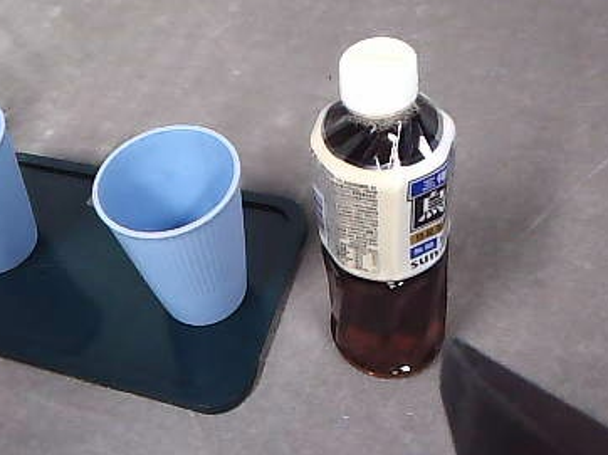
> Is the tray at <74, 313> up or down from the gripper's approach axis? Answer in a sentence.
You'd move down.
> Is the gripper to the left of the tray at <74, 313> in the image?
No.
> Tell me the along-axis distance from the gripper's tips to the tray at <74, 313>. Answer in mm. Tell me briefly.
328 mm along the approach axis.
